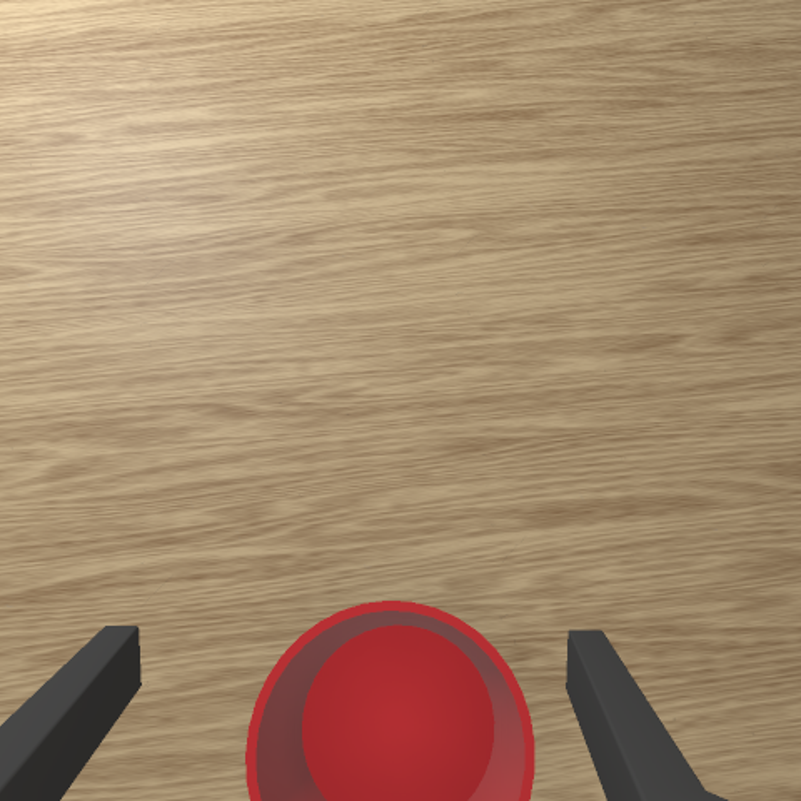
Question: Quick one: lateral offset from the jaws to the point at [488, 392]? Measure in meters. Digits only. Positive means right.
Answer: +0.042

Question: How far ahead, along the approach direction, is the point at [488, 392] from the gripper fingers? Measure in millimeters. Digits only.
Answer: 242

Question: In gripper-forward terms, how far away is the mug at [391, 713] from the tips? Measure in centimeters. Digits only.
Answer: 17.5

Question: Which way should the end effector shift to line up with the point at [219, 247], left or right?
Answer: left

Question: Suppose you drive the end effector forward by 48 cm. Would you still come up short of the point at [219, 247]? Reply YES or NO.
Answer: NO

